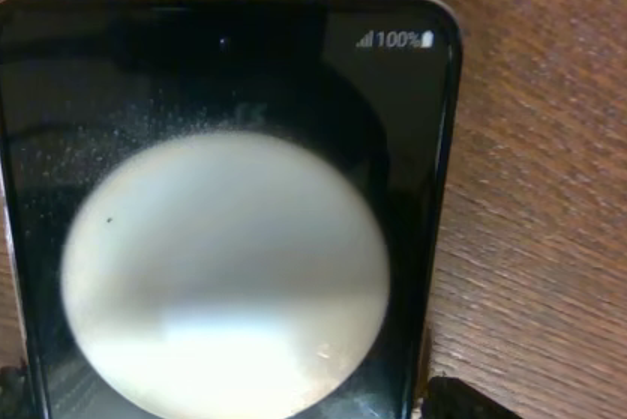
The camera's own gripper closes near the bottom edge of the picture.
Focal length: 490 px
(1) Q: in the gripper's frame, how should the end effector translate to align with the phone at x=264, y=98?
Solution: Right 0.2 inches; up 2.2 inches
